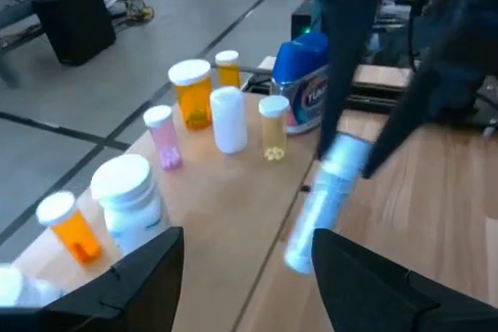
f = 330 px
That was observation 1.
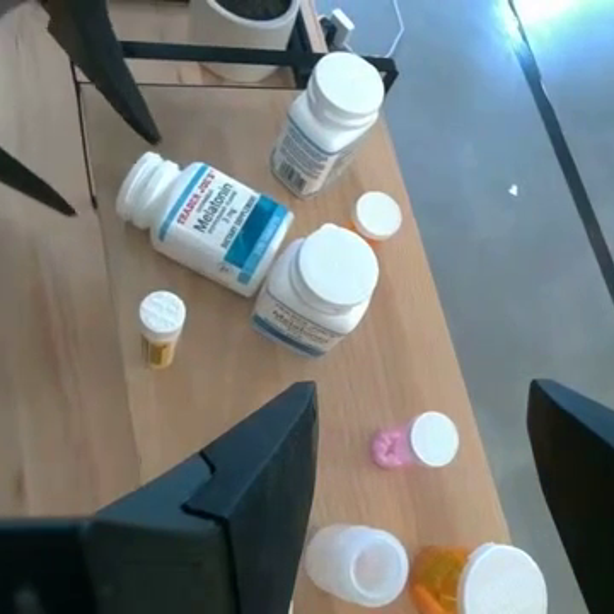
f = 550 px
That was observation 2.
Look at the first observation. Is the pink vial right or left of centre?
left
